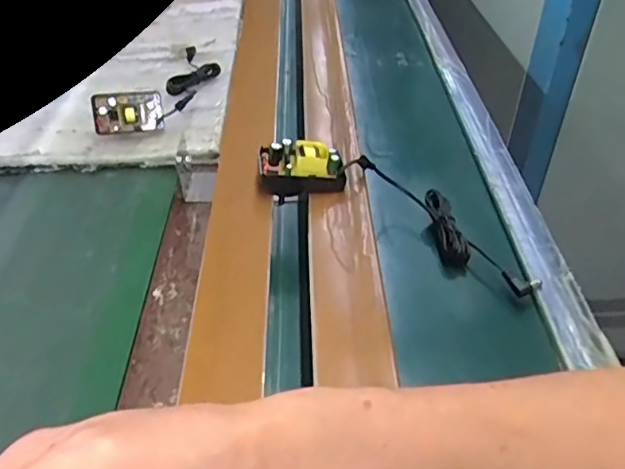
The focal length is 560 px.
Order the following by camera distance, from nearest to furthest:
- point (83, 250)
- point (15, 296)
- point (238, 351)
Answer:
1. point (238, 351)
2. point (15, 296)
3. point (83, 250)

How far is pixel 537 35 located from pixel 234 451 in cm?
79.0

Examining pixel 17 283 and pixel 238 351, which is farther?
pixel 17 283

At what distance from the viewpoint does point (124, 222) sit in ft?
1.706

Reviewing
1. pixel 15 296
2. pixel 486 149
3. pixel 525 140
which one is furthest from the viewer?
pixel 525 140

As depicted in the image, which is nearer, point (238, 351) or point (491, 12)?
point (238, 351)

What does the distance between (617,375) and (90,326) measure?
13.74 inches

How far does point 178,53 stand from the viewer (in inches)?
30.51

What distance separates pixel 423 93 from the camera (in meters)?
0.729

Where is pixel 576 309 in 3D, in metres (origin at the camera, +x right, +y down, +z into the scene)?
(0.193, 0.055, 0.413)

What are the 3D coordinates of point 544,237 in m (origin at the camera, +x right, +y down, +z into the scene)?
(0.198, 0.002, 0.481)

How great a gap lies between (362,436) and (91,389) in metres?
0.229

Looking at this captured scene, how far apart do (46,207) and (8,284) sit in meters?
0.107

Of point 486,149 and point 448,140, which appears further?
point 448,140

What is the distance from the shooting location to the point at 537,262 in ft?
1.482

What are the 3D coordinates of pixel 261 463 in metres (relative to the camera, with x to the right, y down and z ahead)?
(-0.019, 0.085, 0.210)

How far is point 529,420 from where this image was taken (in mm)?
249

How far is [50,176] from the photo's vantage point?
59.0cm

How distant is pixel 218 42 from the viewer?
789 mm

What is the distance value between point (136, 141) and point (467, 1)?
2.476 feet

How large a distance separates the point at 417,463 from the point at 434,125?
1.686 feet

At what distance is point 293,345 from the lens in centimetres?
34.8

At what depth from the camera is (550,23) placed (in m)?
0.769
